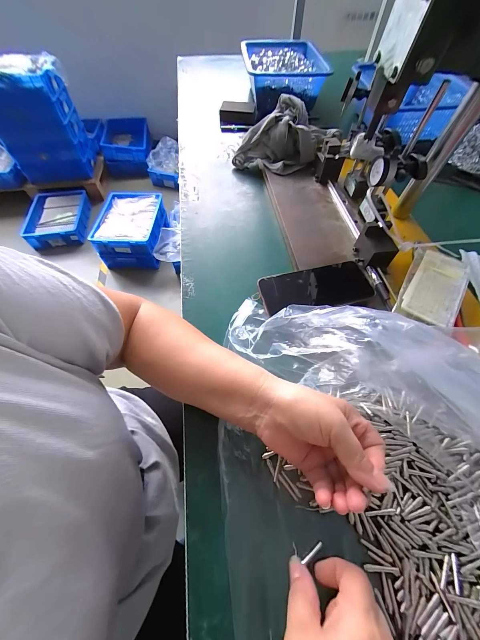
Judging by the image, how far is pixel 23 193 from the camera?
69.79 inches

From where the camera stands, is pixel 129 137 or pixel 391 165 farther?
pixel 129 137

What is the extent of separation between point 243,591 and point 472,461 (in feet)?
0.86

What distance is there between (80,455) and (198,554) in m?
0.15

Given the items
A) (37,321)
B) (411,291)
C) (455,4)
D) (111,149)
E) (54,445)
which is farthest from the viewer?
(111,149)

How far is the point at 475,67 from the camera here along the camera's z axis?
0.909ft

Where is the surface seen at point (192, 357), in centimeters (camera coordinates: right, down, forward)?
(-5.1, 4.0, 27.1)

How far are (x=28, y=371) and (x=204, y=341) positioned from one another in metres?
0.16

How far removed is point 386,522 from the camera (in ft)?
0.81

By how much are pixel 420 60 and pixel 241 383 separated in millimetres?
373

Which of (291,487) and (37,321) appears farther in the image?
(291,487)

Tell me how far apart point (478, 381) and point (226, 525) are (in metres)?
0.31

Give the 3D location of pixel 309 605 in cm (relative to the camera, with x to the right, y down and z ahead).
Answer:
(5.2, 21.4, 18.8)

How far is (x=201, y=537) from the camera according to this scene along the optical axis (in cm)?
24.2

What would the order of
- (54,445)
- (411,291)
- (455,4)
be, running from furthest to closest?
(411,291)
(455,4)
(54,445)

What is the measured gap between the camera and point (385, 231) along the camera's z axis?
386 millimetres

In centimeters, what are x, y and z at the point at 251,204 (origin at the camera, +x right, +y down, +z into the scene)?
(2.3, -24.2, 52.3)

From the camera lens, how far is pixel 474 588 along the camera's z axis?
218 millimetres

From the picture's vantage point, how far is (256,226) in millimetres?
493

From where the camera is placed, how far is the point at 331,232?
44.3 centimetres

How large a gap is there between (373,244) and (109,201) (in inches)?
61.68

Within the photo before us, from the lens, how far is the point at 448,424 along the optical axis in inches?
11.17

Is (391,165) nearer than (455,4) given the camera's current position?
No
